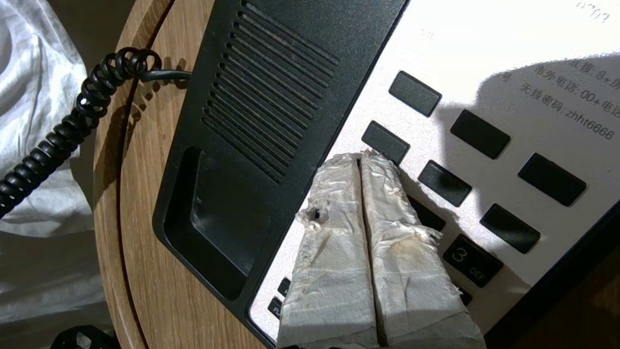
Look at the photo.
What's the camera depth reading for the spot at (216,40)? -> Roughly 14.9 centimeters.
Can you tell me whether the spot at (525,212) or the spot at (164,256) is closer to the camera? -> The spot at (525,212).
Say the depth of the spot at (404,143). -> Roughly 11.6 centimeters.
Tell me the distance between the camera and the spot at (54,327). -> Roughly 60.7 centimeters.
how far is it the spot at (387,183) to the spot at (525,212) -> Roughly 3.9 centimeters.
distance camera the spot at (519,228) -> Roughly 10.3 centimeters.
